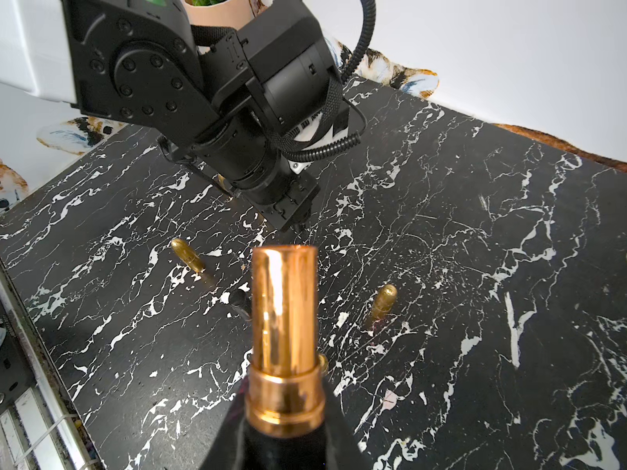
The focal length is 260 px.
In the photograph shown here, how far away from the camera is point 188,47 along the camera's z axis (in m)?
0.130

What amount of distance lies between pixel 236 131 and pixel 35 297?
0.436m

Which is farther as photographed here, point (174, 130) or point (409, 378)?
point (409, 378)

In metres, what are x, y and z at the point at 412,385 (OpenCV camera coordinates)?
(0.106, 0.154, 0.298)

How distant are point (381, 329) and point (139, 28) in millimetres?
329

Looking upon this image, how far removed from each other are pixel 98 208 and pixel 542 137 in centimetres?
76.8

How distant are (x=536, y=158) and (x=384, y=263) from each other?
0.294 metres

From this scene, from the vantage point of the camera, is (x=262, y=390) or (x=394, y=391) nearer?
(x=262, y=390)

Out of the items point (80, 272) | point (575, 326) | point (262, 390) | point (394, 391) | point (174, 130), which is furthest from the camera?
point (80, 272)

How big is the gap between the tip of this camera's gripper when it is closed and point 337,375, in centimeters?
23.4

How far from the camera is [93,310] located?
348mm

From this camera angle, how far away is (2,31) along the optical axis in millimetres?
94

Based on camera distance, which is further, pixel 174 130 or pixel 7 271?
pixel 7 271

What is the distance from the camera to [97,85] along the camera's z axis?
0.389ft

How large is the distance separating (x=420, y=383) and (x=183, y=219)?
39.3cm

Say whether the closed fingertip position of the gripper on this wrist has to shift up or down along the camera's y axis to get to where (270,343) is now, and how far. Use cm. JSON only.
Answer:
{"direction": "up", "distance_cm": 2.8}

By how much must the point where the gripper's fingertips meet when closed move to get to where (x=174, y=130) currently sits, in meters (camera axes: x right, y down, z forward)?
(-0.076, -0.111, 0.058)

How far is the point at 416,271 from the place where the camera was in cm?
36.1

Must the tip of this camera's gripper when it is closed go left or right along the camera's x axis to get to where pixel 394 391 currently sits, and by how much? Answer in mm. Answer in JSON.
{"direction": "right", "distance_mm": 95}

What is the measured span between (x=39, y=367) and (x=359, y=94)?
26.06 inches

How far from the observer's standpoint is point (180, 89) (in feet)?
0.448

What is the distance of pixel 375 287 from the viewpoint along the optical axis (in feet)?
1.154

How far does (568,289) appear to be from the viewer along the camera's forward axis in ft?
1.128

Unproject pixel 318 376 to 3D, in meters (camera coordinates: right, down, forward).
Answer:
(0.001, 0.033, 0.066)

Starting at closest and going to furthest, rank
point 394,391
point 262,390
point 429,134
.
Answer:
point 262,390 → point 394,391 → point 429,134

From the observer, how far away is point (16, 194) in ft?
1.650

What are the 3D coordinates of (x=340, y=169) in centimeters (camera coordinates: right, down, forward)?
(4.3, -10.2, 45.2)
